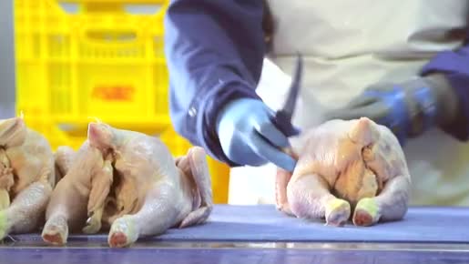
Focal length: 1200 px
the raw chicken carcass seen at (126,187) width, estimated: 0.21 m
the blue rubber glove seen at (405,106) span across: 0.10 m
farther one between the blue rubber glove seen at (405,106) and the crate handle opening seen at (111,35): the crate handle opening
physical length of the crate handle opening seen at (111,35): 0.12 m
